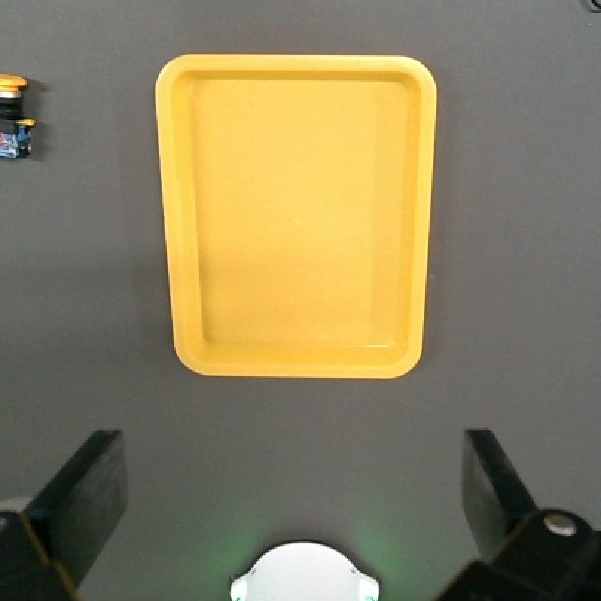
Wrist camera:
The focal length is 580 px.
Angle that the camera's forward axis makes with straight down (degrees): 22
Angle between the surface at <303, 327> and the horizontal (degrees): 0
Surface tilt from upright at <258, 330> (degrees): 90
